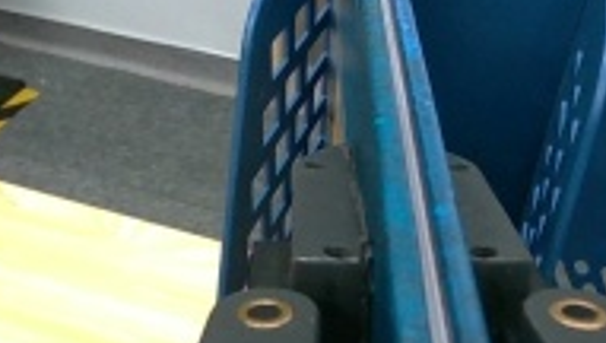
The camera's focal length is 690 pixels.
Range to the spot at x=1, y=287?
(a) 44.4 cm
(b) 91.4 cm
(a)
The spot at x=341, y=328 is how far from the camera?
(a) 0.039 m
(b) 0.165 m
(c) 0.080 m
(c)
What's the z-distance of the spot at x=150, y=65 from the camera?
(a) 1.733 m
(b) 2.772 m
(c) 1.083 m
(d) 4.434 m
(a)
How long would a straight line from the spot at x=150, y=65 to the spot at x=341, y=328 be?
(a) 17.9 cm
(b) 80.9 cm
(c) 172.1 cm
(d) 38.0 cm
(c)
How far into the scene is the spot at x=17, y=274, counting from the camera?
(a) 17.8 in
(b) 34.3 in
(a)
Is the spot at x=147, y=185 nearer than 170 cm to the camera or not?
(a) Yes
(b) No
(a)
